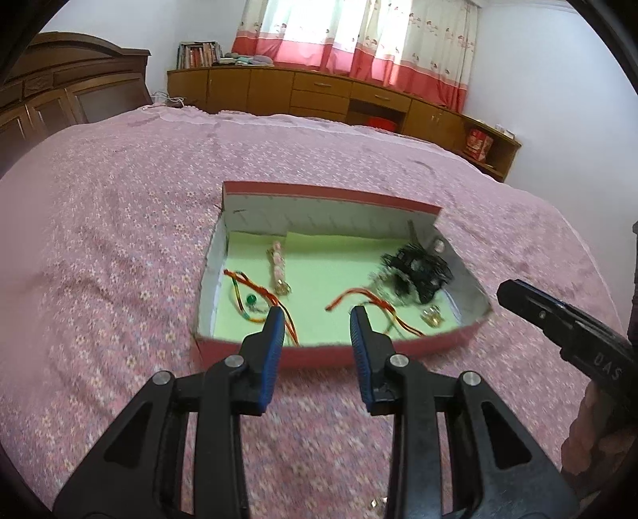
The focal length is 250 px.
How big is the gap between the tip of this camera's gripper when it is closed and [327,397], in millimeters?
88

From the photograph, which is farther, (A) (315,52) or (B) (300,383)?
(A) (315,52)

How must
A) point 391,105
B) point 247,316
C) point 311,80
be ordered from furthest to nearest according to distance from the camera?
1. point 391,105
2. point 311,80
3. point 247,316

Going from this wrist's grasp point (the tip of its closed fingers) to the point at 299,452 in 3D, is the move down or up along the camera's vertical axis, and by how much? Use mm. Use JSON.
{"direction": "down", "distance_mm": 107}

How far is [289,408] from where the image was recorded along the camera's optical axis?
0.158m

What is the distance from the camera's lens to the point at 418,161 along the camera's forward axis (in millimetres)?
609

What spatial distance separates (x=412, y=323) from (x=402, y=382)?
190 mm

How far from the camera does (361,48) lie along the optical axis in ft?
5.620

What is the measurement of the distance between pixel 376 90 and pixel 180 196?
7.078 feet

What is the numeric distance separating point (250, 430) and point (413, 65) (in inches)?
118.16

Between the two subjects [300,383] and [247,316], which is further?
[247,316]

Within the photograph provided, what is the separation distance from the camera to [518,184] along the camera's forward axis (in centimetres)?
152.2

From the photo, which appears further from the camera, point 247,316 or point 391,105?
point 391,105

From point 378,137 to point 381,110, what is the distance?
137.8 centimetres

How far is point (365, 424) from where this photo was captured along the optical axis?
0.156m

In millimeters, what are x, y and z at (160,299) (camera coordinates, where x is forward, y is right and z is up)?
(194, -145, -42)

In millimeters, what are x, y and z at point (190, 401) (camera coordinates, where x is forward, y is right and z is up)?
(61, -40, -47)

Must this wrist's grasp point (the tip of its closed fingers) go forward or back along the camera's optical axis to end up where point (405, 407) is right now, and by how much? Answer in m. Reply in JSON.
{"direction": "back", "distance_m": 0.076}

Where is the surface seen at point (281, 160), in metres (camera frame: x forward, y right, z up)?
(0.461, -0.067, 0.188)

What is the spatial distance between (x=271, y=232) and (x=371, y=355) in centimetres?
22.6

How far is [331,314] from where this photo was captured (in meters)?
0.232

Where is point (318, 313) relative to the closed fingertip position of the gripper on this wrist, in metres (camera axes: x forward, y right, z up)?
(0.100, 0.003, -0.022)

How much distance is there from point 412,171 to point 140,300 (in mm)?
571

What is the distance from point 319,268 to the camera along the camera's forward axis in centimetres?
28.0

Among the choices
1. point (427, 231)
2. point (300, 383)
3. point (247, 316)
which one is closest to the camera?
point (300, 383)

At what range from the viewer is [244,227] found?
0.275m

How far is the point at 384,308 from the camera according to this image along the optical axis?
245 millimetres
